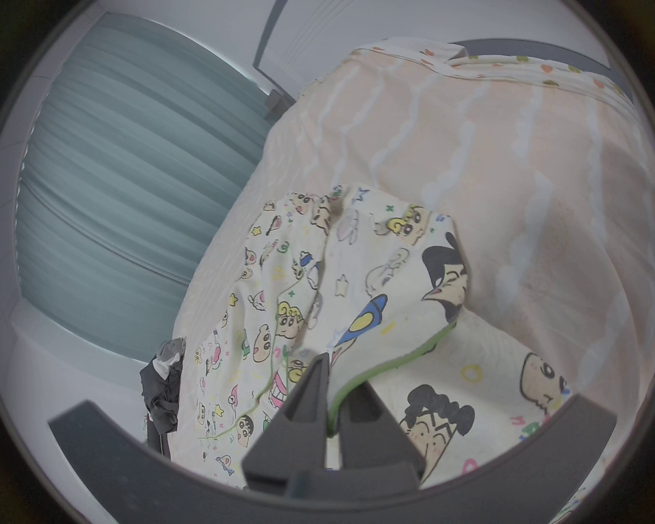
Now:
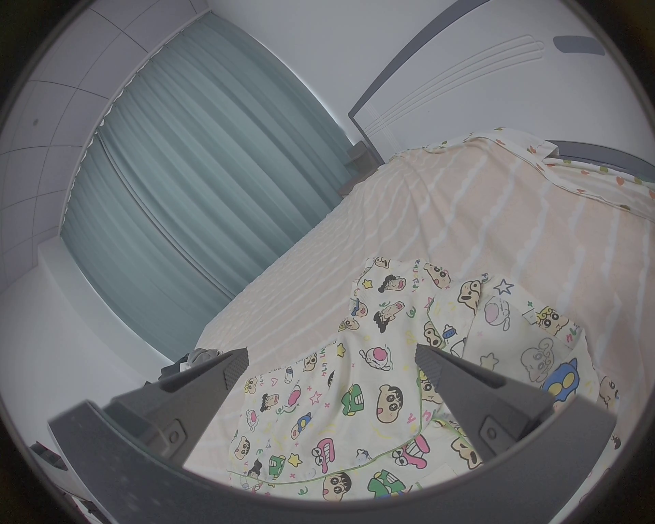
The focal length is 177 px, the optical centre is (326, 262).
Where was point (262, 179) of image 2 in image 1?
[182, 156]
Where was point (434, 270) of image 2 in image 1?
[298, 197]
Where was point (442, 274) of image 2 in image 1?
[306, 200]
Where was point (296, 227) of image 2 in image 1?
[229, 194]
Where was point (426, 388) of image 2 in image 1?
[282, 322]
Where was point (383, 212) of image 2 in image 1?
[280, 155]
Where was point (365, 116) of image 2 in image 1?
[269, 64]
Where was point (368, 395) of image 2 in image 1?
[252, 337]
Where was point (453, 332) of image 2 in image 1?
[310, 257]
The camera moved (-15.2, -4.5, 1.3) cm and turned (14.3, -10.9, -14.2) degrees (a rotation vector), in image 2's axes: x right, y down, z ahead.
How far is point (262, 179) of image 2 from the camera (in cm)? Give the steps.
Match in image 1: (182, 156)
Lens distortion: too large to triangulate
Depth ~ 130.0 cm
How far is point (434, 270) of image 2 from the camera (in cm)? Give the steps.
Match in image 1: (298, 197)
Lens distortion: too large to triangulate
Depth ~ 26.5 cm
